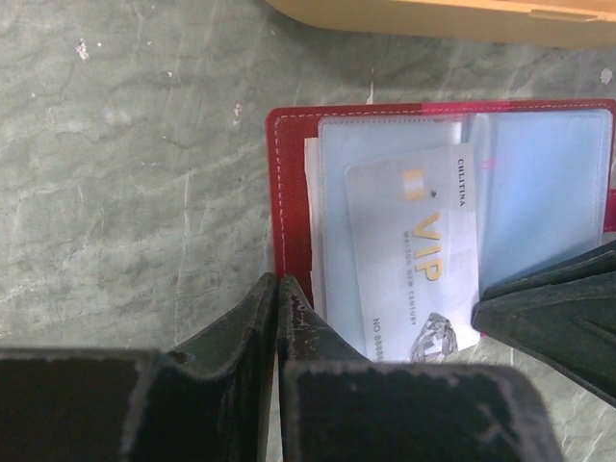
Input: am i right that the point at (346, 249) is further from camera than the point at (506, 243)
Output: no
Input: Looking at this photo, what's the depth of the point at (299, 243)? Roughly is fine.
Output: 15 centimetres
Input: Is the point at (313, 123) out past 32 centimetres from the camera?
Output: no
Input: Can you measure the point at (391, 269) to the point at (180, 160)? Roughly is fine.
Output: 8 centimetres
Input: What's the distance from my viewpoint to the point at (180, 160)? Roughly is fine.
Output: 13 centimetres
